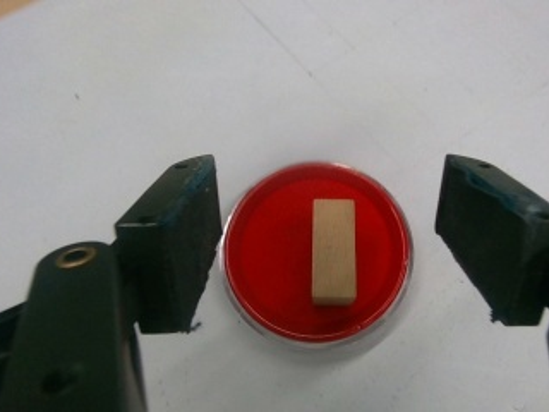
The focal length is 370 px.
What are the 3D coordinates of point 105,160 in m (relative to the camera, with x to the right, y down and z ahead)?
(-0.086, -0.023, 0.199)

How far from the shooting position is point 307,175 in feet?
0.55

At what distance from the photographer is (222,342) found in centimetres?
15.8

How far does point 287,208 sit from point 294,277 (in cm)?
3.1

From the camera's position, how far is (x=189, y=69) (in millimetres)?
214

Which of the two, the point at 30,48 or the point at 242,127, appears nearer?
the point at 242,127

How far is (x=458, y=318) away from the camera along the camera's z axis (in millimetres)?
149

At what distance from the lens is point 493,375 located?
13.9 centimetres

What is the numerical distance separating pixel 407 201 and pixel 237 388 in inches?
4.30

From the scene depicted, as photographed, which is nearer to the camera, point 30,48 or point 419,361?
point 419,361

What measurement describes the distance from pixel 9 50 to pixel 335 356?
9.92 inches

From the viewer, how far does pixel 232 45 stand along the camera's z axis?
0.22 meters

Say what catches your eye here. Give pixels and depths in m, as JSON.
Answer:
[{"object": "small wooden stamp block", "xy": [333, 251], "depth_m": 0.128}]

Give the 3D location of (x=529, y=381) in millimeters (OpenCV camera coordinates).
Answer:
(100, 70, 137)

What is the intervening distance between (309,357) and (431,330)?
0.05 m

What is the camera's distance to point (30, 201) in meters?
0.20

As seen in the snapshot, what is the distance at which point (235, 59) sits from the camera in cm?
21.3

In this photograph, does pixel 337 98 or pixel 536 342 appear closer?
pixel 536 342
